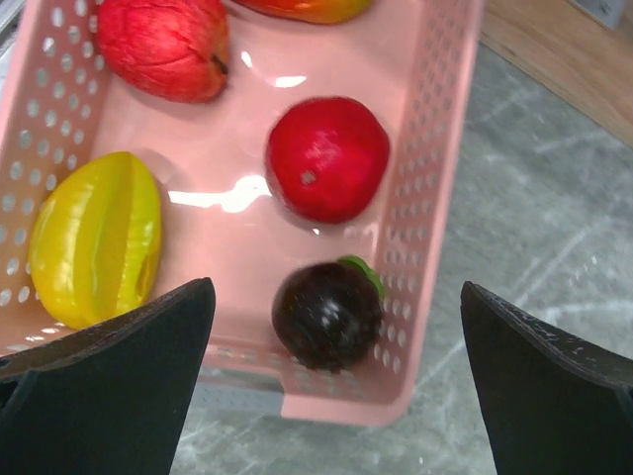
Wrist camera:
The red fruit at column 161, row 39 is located 17 cm from the end effector's fingertips.
